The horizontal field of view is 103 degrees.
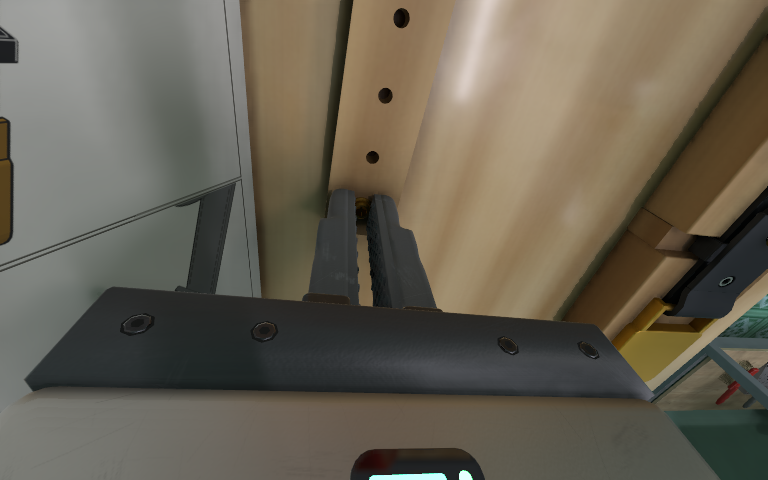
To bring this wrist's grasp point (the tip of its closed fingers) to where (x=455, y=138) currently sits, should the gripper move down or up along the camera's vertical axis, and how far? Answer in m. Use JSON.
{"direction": "up", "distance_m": 0.035}

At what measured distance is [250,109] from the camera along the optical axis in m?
0.135

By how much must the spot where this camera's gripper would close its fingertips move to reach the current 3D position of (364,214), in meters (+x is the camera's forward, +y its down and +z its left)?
(-0.001, 0.002, -0.002)

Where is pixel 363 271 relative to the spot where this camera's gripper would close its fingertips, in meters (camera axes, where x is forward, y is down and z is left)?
(0.042, 0.035, 0.001)

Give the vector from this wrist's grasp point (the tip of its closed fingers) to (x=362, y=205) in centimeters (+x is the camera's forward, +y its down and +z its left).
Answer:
(-0.5, -0.2, -0.1)

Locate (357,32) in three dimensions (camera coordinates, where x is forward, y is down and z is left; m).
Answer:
(0.111, -0.075, 0.010)

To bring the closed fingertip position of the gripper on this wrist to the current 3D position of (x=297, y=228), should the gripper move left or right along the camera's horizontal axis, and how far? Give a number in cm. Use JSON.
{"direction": "left", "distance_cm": 3.7}

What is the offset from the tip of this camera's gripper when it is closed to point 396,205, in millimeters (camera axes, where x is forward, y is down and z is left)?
(2, -2, -18)

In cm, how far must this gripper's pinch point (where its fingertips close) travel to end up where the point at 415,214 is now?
3.7

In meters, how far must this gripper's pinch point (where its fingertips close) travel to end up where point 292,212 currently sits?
0.040

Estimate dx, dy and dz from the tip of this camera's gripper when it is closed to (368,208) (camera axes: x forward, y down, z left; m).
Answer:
(-0.003, 0.000, -0.004)

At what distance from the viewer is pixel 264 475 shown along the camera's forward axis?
0.127ft

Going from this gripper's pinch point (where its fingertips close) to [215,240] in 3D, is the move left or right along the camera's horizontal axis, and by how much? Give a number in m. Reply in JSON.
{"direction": "left", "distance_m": 0.065}

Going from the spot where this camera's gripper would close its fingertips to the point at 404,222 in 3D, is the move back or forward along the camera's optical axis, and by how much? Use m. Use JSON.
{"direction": "forward", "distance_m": 0.024}

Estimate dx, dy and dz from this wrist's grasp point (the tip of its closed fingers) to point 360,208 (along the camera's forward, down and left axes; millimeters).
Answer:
(-1, -1, 0)

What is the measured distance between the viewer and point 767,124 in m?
0.134

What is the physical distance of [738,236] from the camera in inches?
6.19
